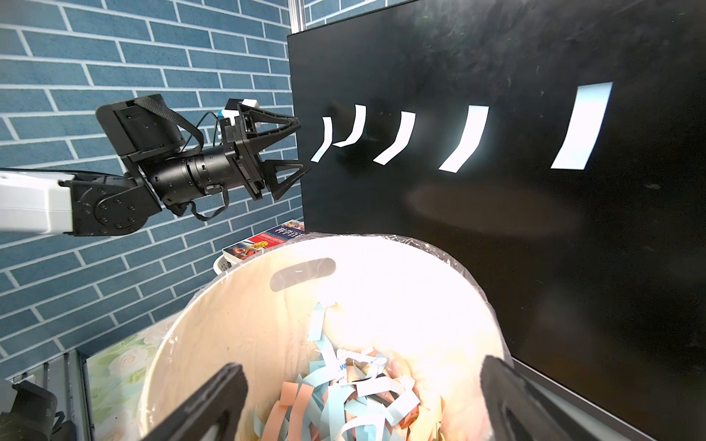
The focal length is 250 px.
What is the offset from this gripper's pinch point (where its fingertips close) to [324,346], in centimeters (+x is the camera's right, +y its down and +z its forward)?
(-4.7, 11.7, 27.7)

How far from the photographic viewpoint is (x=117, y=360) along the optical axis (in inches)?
21.37

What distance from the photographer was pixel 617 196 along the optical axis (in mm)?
197

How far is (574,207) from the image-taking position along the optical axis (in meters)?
0.218

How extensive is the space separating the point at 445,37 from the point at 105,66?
648 mm

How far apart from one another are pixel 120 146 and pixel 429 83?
35.8 cm

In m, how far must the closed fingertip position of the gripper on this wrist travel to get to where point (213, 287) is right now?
0.209

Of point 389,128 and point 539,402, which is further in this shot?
point 389,128

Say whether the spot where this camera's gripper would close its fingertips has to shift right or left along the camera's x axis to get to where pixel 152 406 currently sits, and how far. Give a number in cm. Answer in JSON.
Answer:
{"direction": "left", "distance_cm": 12.8}

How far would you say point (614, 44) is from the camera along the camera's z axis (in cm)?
17.7

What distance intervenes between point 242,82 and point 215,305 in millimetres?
644

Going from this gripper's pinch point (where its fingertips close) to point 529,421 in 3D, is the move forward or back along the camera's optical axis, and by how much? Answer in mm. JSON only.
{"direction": "back", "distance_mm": 27}

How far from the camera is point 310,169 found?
0.470 meters

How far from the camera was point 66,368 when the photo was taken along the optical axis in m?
0.530

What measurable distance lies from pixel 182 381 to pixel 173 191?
21.9 cm

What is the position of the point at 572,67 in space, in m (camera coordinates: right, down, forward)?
(0.170, -0.117, 0.194)

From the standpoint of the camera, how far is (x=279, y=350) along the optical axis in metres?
0.334

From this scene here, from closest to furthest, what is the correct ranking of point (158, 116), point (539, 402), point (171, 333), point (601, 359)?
point (539, 402) → point (171, 333) → point (601, 359) → point (158, 116)

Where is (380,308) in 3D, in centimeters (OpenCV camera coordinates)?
(3.6, 10.8, 34.9)

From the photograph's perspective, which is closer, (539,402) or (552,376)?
(539,402)

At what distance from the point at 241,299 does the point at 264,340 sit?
0.229 feet

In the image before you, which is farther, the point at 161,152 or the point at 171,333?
the point at 161,152

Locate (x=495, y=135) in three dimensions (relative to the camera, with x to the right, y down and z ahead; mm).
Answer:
(138, -84, 244)

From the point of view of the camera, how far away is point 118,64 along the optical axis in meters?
0.505

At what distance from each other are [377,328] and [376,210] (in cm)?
16.4

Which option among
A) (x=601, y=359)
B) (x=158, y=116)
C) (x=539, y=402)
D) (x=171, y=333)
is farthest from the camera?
(x=158, y=116)

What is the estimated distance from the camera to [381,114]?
0.329 metres
